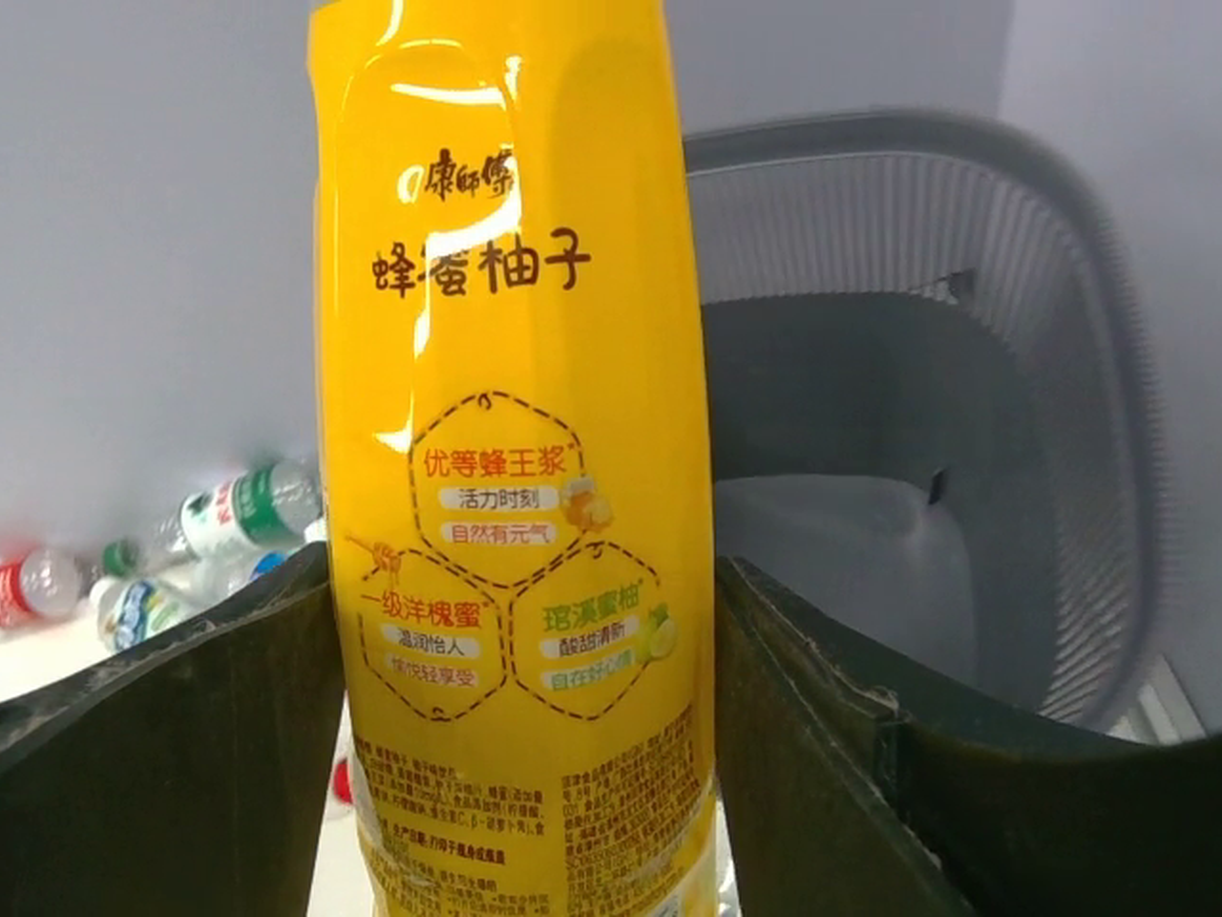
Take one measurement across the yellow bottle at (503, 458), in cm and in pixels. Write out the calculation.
Physical span ≈ 5.1 cm
Edge pixels: (324, 463), (706, 453)
Span in pixels = √((706 − 324)² + (463 − 453)²) = 382 px
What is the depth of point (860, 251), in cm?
36.4
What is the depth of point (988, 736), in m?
0.063
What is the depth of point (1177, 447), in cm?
41.3
